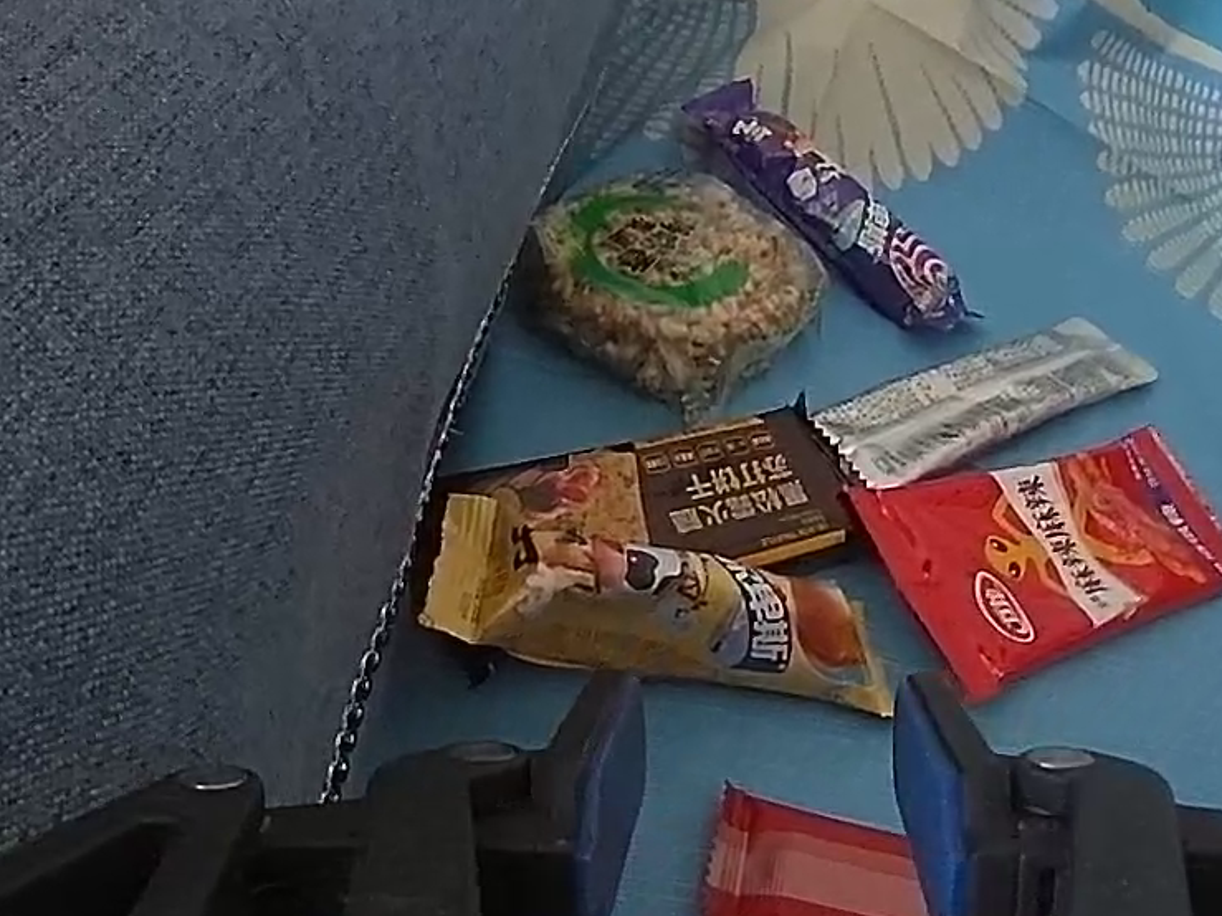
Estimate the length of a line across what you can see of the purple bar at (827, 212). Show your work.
True span ≈ 12.1 cm
Opposite edges: (697, 96), (957, 329)
Span in pixels = √((957 - 697)² + (329 - 96)²) = 349 px
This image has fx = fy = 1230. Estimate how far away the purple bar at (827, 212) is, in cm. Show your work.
Distance from the camera = focal length · true span / span in pixels = 1230 · 12.1 / 349 = 42.6 cm
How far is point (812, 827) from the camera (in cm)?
25.1
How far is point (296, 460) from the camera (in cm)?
14.2
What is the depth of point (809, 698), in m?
0.28
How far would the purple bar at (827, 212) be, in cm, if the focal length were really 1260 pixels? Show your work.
Distance from the camera = focal length · true span / span in pixels = 1260 · 12.1 / 349 = 43.7 cm
